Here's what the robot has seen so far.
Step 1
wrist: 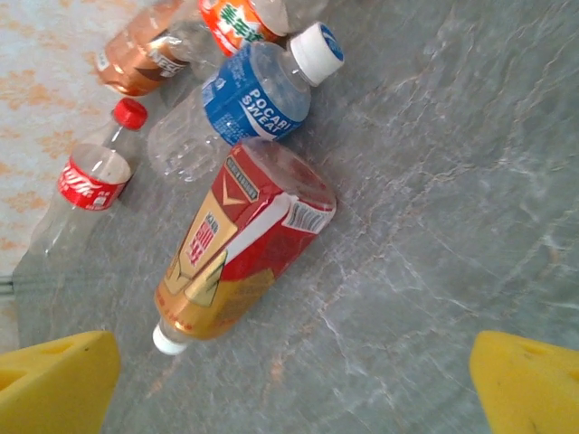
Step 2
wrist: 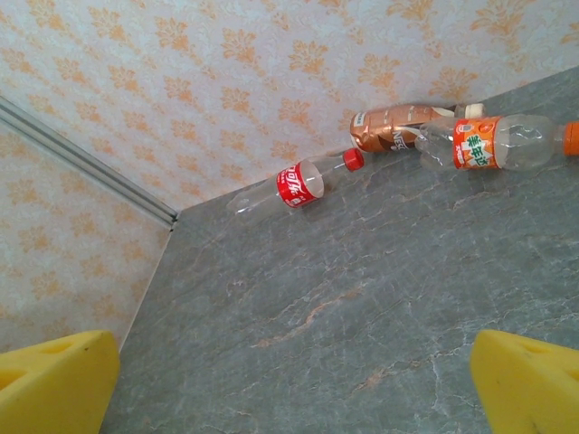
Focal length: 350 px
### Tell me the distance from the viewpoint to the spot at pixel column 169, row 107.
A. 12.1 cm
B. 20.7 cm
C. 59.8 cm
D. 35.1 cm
C

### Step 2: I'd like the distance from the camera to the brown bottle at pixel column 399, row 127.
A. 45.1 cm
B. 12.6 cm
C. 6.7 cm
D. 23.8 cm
A

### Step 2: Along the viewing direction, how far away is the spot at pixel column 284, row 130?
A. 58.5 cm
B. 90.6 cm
A

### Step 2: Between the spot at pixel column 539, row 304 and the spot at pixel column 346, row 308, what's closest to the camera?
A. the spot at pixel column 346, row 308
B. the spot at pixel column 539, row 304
B

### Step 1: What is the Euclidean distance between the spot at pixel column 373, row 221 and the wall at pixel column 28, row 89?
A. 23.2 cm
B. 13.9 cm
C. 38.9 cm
C

